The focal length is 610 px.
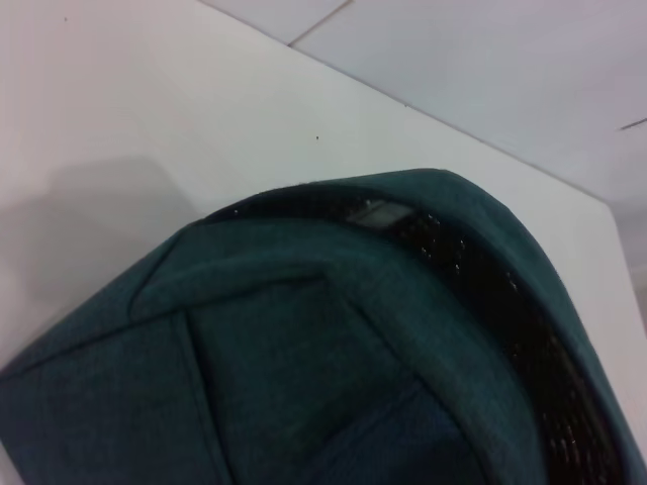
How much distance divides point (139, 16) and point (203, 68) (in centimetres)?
4.6

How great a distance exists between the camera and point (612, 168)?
74.1 centimetres

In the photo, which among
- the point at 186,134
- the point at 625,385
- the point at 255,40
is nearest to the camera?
the point at 186,134

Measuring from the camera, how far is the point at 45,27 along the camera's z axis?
11.83 inches

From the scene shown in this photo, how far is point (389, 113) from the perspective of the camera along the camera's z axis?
1.698 feet

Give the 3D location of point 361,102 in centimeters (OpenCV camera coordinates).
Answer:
(3.5, -11.3, 49.0)

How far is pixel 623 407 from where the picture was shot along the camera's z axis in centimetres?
71.6

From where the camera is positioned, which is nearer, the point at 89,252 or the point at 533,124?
the point at 89,252

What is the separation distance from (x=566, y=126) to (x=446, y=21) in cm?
24.9

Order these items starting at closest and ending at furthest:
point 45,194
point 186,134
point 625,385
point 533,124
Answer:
1. point 45,194
2. point 186,134
3. point 533,124
4. point 625,385

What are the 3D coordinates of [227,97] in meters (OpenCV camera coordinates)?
(-0.055, -0.091, 0.380)

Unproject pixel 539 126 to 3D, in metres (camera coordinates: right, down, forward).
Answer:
(0.219, -0.117, 0.613)

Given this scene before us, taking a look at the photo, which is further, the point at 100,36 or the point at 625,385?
the point at 625,385

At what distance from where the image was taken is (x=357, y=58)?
1.519ft

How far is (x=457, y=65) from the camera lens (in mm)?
487

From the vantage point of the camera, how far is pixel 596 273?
0.78 metres

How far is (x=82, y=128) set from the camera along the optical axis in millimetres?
299

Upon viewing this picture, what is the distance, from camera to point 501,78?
512 mm

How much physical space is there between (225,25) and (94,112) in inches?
5.09

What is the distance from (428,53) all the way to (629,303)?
553mm

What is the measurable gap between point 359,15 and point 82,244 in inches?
9.63

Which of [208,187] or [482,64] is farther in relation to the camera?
[482,64]

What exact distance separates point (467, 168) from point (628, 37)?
17.6 cm
